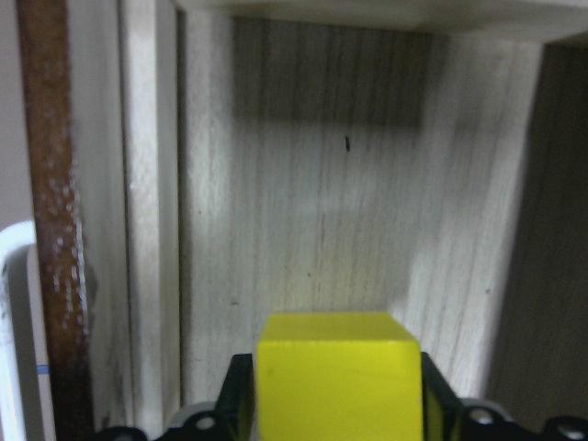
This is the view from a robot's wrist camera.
What distance lies between the white bent handle @ (19,383) and the tips of the gripper? No need to be exact.

The gap is 10 centimeters.

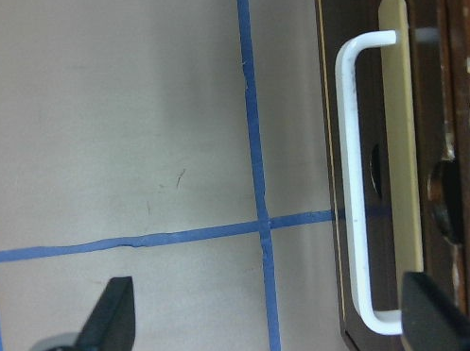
What distance lies between the white bent handle @ (385,323) and the tips of the gripper? No need to be exact.

The gap is 12 centimeters.

